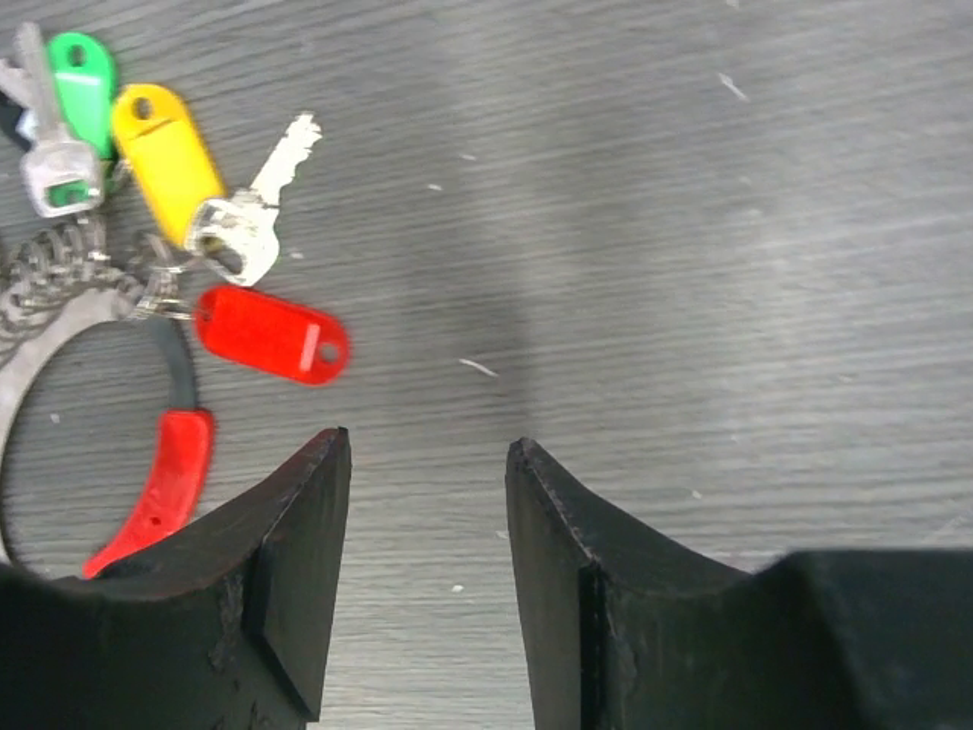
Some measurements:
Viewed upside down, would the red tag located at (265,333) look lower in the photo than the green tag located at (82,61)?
no

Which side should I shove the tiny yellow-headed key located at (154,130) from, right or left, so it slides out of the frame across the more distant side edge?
left

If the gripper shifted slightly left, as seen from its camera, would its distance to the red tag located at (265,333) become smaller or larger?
smaller

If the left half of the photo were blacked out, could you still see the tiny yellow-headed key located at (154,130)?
no

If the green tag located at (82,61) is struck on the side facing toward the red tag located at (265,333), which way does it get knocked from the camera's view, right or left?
left

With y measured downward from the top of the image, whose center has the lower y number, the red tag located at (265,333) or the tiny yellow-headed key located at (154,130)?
the tiny yellow-headed key

